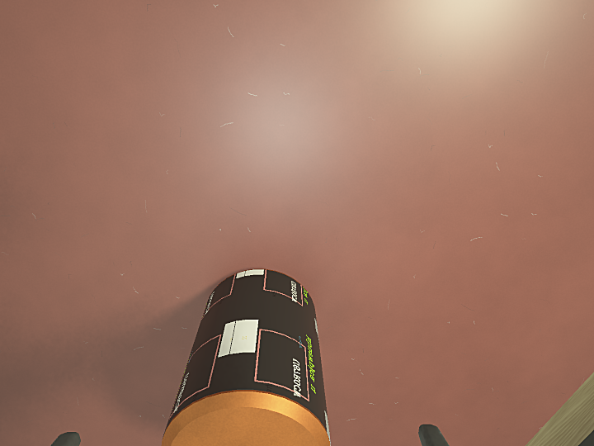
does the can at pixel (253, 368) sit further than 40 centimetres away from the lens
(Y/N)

N

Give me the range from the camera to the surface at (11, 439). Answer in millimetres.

Approximately 311 millimetres.

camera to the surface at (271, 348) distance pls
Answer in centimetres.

18.7 centimetres, roughly.

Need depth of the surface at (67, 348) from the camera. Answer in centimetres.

About 28.0 centimetres.

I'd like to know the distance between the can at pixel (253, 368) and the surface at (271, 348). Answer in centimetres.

Roughly 1.7 centimetres.

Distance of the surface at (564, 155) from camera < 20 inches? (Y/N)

Y

